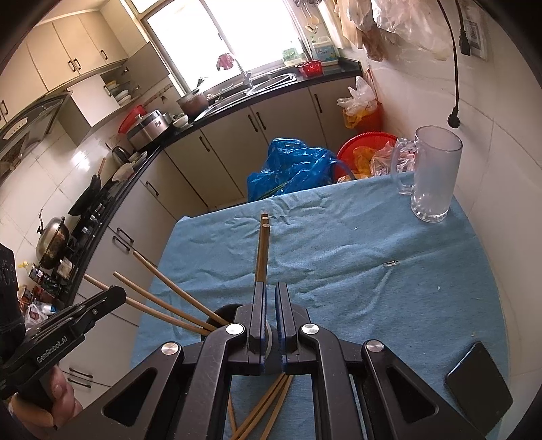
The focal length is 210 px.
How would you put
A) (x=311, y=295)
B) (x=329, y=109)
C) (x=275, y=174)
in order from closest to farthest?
(x=311, y=295), (x=275, y=174), (x=329, y=109)

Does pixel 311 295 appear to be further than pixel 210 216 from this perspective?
No

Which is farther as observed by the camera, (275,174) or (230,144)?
(230,144)

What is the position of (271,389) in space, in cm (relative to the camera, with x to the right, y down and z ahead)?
(0.6, 21.2, 22.6)

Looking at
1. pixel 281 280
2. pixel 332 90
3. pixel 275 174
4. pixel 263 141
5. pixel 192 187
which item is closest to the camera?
pixel 281 280

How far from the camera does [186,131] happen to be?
47.85 inches

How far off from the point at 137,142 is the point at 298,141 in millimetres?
1234

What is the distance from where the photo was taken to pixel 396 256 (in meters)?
0.28

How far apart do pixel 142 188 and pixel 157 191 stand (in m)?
0.14

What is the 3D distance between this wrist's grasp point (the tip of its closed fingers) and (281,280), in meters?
0.21

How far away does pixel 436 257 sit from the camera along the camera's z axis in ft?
0.81

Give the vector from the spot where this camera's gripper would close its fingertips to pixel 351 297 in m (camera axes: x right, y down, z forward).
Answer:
(0.120, 0.055, 0.146)

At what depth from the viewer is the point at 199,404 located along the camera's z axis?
0.136ft

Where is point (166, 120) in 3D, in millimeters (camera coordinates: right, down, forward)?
(-783, -878, 1299)

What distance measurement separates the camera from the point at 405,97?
20.05 inches

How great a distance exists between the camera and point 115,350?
708mm

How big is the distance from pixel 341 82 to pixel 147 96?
1658mm

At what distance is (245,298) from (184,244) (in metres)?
0.25

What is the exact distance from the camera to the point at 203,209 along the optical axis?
5.702 ft

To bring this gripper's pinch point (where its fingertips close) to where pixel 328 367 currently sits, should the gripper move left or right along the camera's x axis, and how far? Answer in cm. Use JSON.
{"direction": "right", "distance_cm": 1.9}

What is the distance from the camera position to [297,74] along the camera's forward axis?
107.7cm

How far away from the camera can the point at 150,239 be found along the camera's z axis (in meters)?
1.13

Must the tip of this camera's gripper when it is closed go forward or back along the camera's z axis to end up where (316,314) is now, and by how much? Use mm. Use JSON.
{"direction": "forward", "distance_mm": 151}

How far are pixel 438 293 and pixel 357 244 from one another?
0.16 m

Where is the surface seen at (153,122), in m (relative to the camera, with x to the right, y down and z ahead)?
(-0.815, -0.806, 1.176)

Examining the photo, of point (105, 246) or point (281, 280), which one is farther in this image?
point (105, 246)

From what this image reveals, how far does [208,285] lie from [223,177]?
1276 millimetres
